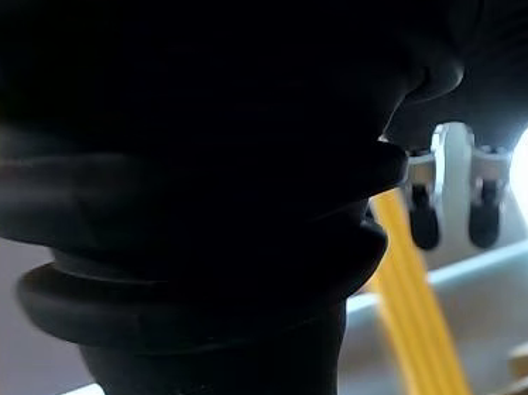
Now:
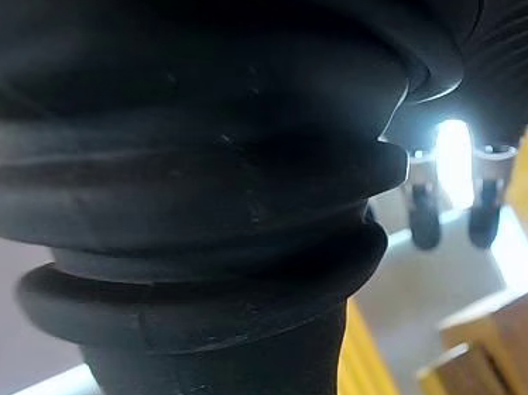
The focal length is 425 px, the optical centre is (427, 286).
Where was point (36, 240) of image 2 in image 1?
on the gripper
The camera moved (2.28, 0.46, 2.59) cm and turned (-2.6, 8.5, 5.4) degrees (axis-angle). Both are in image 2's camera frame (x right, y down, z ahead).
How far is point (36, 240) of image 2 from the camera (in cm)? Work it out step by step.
Match in image 1: it moves with the camera, so can't triangulate
Estimated depth: about 5.3 cm
